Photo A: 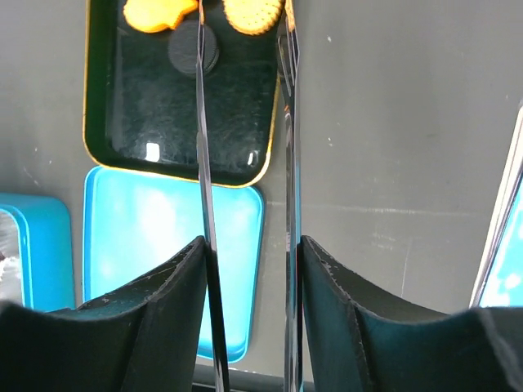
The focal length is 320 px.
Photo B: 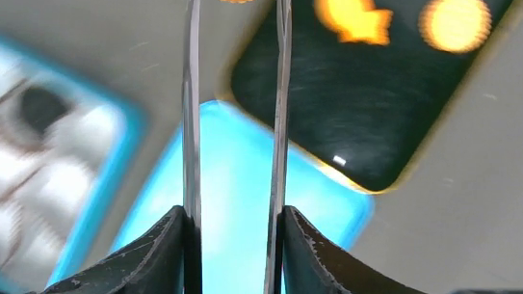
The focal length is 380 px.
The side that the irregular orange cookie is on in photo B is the right.
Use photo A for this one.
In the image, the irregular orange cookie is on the left.
